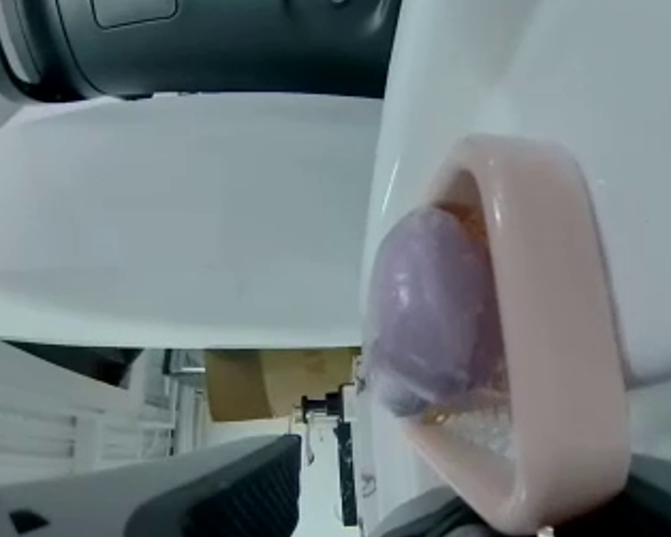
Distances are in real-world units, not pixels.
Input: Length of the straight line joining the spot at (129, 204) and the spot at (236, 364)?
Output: roughly 45.7 inches
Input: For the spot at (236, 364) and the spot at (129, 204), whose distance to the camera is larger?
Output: the spot at (236, 364)
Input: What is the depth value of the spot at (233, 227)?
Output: roughly 11.3 inches
